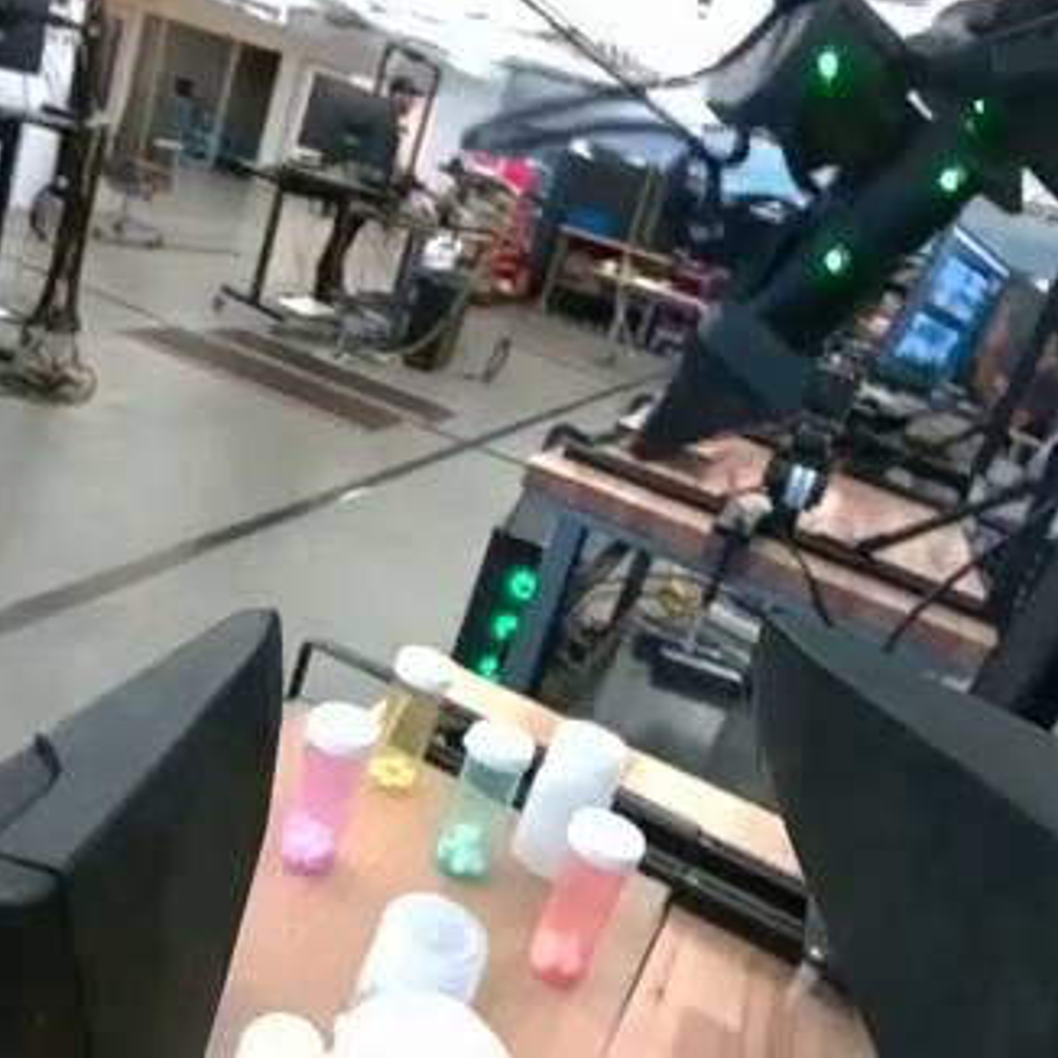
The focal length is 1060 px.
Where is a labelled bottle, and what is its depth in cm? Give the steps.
Position in the image: (498, 744)
Edges: (464, 878), (505, 724)
Apparent size = sqrt((505 - 464)^2 + (878 - 724)^2) = 159 px
True size ≈ 6.6 cm
Distance = focal length * true size / apparent size = 1060 * 6.6 / 159 = 44.0 cm
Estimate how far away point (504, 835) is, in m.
0.46
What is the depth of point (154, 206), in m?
5.72
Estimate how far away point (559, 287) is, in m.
5.71
